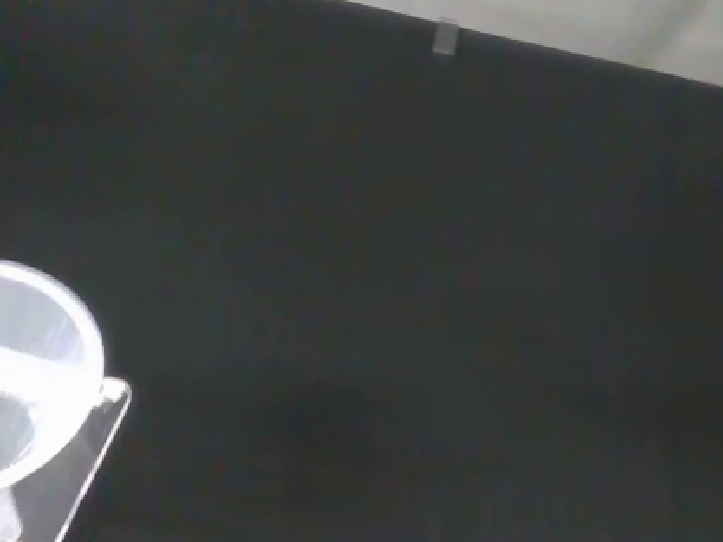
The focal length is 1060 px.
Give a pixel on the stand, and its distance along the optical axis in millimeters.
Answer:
(82,478), 360 millimeters

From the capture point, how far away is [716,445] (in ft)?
2.104

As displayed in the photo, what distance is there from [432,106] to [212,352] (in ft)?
0.969

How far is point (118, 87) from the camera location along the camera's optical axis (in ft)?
2.568

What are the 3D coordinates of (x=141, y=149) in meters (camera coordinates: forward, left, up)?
(0.742, 0.153, 0.084)

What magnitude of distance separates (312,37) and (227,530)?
44.4 cm

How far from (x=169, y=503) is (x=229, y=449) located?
46 mm

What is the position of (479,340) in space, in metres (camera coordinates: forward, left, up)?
(0.671, -0.075, -0.044)

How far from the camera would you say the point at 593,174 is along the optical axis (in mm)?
796

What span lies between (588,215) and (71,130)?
0.370 m

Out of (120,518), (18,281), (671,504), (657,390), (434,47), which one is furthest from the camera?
(434,47)

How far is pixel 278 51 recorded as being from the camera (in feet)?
2.752

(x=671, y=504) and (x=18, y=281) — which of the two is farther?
(x=671, y=504)

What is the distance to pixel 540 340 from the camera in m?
0.678

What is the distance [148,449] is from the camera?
58.4cm

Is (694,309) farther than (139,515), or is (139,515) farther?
(694,309)

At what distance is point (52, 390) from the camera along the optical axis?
357 millimetres

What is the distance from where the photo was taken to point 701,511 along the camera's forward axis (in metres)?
0.608
